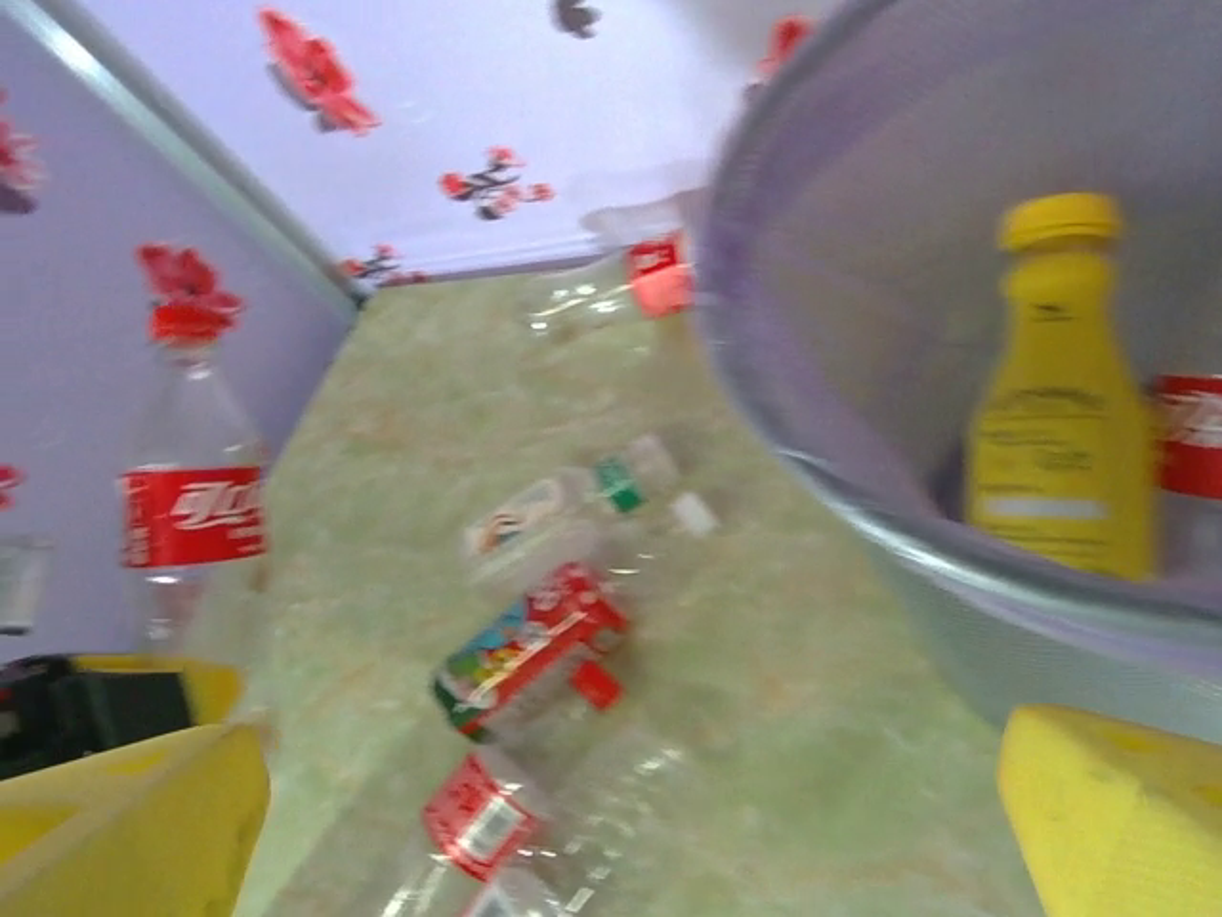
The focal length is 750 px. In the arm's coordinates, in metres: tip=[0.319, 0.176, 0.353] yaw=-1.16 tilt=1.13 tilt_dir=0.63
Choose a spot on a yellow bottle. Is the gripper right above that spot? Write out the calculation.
Yellow bottle: pixel (1060, 383)
Going straight down, the gripper lands: below the picture
Offset right in the picture ≈ 0.104 m
Offset up in the picture ≈ 0.171 m
Picture right, in the arm's axes = (cos(yaw), sin(yaw)) = (cos(-1.16), sin(-1.16)) = (0.399, -0.917)
Picture up, in the arm's axes = (-sin(yaw), cos(yaw)) = (0.917, 0.399)
Move = offset right × picture right + offset up × picture up = 0.104 × (0.399, -0.917) + 0.171 × (0.917, 0.399) = (0.198, -0.027) m
New position = tip + move = (0.319, 0.176) + (0.198, -0.027) = (0.517, 0.149) m
Distance to move = √(0.198² + (-0.027)²) = 0.200 m
Lined up (within 0.02 m)? 0.200 ≥ 0.02, so no
